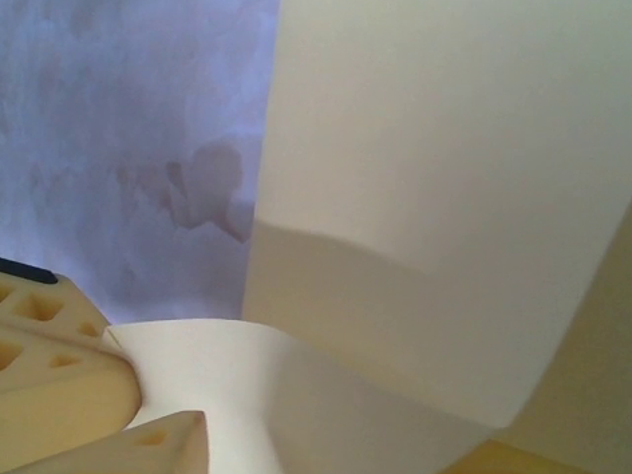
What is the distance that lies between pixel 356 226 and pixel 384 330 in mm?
23

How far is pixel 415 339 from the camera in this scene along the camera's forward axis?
0.352 feet

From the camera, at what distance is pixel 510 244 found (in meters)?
0.094

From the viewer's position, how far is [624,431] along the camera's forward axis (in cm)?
8.2

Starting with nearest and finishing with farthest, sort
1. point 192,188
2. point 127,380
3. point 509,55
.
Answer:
point 509,55 → point 127,380 → point 192,188

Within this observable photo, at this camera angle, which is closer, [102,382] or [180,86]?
[102,382]

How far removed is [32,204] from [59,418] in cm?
19.0

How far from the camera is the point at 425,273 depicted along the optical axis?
10.5cm

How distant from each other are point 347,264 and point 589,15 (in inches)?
2.54

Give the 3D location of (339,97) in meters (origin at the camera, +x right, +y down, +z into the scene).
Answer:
(0.005, -0.032, 0.119)

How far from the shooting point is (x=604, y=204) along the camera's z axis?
8.3cm

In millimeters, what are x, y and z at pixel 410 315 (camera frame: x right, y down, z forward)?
(19, 16, 108)

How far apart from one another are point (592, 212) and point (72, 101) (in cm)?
21.0

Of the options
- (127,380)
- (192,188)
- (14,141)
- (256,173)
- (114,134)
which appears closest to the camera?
(127,380)

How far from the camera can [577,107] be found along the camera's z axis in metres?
0.085

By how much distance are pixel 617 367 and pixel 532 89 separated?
1.84 inches

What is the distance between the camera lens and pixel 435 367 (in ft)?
0.342

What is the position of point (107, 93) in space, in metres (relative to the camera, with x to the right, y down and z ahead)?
(-0.080, -0.056, 0.199)

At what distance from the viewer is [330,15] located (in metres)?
0.121

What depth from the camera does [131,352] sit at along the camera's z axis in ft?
0.382

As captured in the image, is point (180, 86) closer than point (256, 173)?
No

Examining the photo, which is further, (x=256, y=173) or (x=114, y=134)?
(x=114, y=134)

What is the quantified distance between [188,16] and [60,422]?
0.120 m
